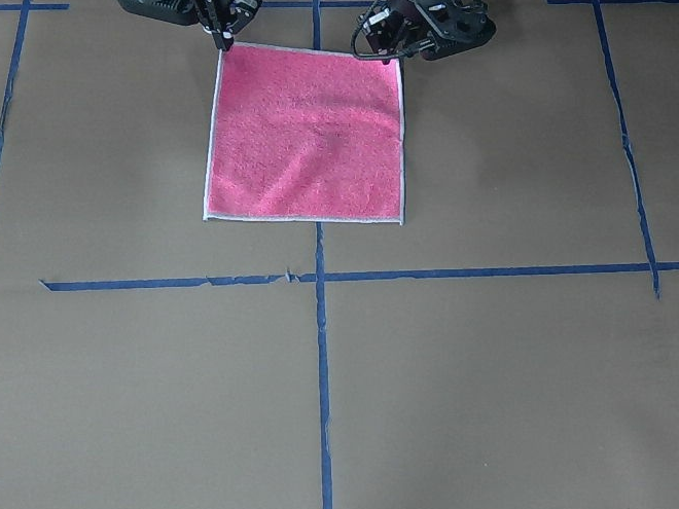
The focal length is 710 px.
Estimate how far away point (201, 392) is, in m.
0.78
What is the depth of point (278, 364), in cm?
79.3
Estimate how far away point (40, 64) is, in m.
0.93
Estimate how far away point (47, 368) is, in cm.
78.1
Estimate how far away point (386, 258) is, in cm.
84.9
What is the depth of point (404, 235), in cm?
86.0
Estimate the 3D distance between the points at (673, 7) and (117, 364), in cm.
88.1
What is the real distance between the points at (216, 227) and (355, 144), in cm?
20.2
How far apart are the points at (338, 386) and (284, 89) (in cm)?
38.5
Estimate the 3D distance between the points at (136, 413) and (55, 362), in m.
0.11
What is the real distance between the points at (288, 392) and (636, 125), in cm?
56.1
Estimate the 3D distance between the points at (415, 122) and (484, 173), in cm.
11.2
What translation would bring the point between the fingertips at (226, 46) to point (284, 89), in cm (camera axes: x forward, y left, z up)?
2.2, -7.1, -5.2
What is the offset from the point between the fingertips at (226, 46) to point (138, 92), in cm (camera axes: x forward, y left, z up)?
2.2, 12.0, -5.5
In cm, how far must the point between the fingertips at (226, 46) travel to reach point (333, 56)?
14.2
